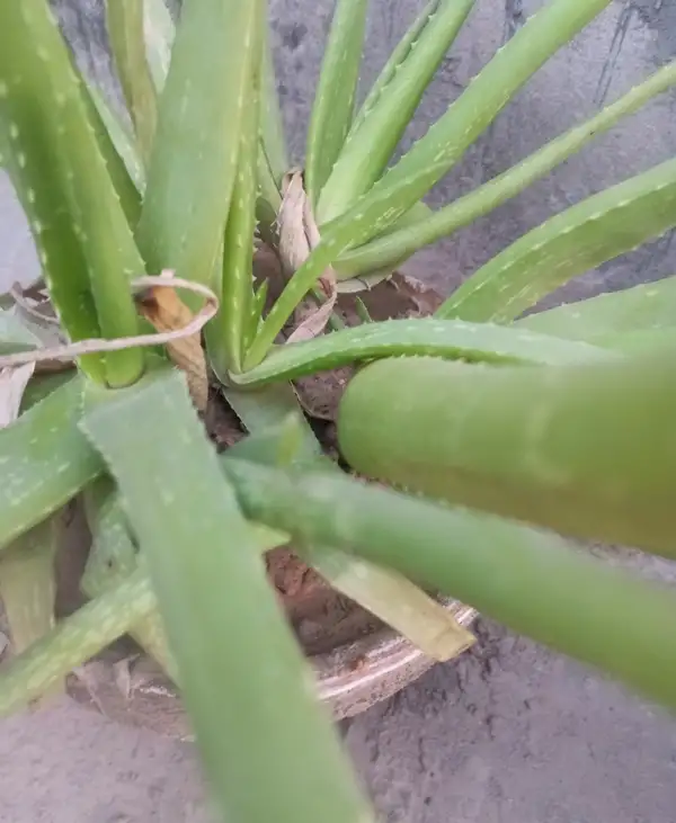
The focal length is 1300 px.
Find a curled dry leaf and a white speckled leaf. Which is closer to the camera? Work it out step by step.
Curled dry leaf: pixel (298, 255), depth ≈ 87.8 cm
White speckled leaf: pixel (417, 345), depth ≈ 73.8 cm
Compare the depths: 73.8 < 87.8
Closer: white speckled leaf
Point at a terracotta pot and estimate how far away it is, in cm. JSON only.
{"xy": [332, 670], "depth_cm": 84.8}
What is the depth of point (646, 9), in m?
1.08
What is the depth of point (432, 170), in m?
0.88
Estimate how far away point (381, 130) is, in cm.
92.7
